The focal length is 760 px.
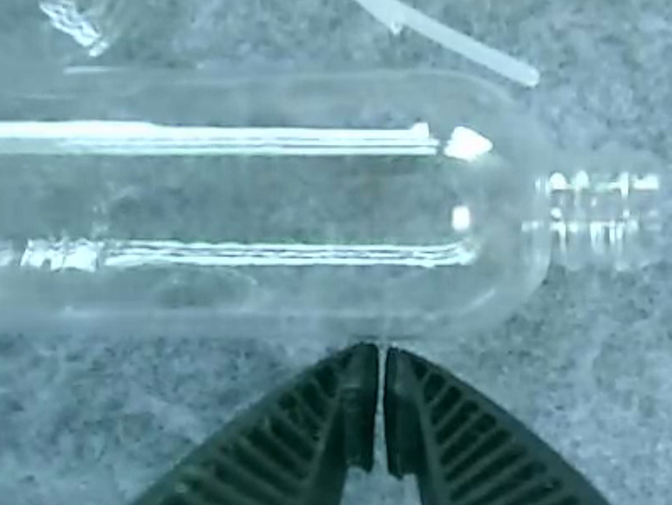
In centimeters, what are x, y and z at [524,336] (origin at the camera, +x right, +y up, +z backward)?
(3.3, -1.5, -13.1)

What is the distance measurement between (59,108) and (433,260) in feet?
0.23

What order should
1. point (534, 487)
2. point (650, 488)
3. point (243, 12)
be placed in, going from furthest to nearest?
point (243, 12), point (650, 488), point (534, 487)

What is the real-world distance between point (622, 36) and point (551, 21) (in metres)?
0.01

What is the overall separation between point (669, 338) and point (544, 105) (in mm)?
47

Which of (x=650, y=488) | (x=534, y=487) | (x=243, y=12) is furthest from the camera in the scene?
(x=243, y=12)

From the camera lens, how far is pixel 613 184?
0.432ft

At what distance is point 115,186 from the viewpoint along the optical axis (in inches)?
5.50

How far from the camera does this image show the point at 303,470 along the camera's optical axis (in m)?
0.10

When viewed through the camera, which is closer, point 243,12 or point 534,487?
point 534,487

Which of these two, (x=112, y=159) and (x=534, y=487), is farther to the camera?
(x=112, y=159)

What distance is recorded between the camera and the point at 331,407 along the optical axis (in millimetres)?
111

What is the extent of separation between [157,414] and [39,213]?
1.60 inches

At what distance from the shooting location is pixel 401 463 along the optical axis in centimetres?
11.5

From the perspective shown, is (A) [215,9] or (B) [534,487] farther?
(A) [215,9]

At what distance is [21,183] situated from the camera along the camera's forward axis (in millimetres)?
139

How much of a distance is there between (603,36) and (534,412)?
0.07 meters

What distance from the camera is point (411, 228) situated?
5.31 inches

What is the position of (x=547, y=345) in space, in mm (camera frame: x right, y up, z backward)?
(37, -16, -131)

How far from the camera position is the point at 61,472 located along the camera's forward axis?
0.468 ft

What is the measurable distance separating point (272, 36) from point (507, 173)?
0.168 ft

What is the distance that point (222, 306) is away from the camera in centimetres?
14.0

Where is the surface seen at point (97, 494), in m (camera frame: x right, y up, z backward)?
(-0.041, -0.042, -0.141)
